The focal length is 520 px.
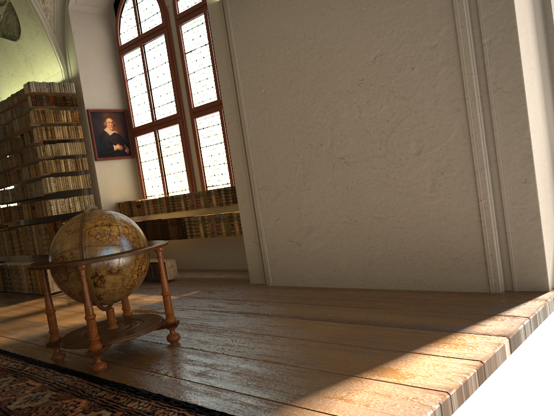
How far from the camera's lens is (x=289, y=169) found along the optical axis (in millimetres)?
6648

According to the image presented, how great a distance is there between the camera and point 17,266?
9.96 meters

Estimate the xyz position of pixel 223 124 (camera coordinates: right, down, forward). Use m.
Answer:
(-0.89, -1.39, 8.68)

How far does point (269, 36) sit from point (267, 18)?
0.74 feet

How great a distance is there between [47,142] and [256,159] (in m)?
5.25

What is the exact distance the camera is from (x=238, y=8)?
6.85 m

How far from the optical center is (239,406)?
3.32m

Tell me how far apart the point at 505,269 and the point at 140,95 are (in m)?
7.69

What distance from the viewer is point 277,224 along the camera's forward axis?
6.91m

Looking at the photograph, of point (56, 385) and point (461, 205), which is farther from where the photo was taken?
point (461, 205)

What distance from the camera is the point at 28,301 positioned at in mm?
9041

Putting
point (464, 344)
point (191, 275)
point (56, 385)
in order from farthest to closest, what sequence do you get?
point (191, 275)
point (56, 385)
point (464, 344)

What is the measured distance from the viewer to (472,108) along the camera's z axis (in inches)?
196

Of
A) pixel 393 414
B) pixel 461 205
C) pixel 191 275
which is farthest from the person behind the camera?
pixel 191 275

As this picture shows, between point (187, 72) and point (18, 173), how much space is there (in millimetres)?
3979

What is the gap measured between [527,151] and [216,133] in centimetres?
540

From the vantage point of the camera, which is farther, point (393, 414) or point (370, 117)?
point (370, 117)

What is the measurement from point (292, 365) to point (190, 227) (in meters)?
5.16

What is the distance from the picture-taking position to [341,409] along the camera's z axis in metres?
3.06

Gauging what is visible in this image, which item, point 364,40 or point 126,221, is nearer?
point 126,221

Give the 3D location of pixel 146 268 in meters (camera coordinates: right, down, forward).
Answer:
(-1.24, 0.57, 4.93)

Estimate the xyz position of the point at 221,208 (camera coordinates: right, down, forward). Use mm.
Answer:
(-972, 5, 9136)

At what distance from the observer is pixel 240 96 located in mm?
7034
